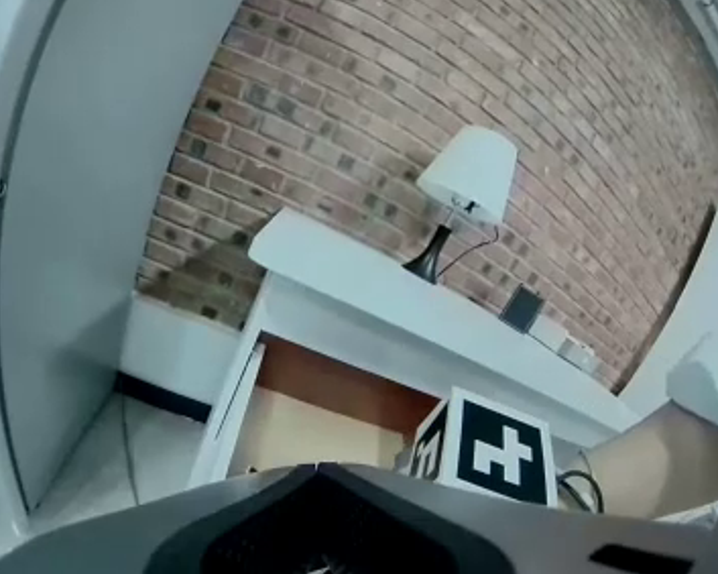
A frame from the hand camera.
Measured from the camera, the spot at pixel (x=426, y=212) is eighty-seven centimetres away.
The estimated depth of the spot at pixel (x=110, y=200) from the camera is forty-two centimetres.
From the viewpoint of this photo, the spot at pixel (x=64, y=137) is twenty-four centimetres away.
